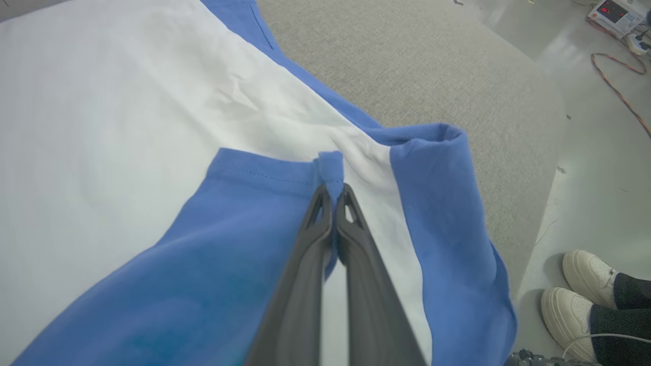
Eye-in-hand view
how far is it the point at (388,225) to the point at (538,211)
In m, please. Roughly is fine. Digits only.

0.17

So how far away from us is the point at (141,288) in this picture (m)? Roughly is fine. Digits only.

0.10

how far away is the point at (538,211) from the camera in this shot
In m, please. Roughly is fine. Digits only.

0.21

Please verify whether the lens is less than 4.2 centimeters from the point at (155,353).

nope

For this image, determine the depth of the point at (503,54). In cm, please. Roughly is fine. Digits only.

30

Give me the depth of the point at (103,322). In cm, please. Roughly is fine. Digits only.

10

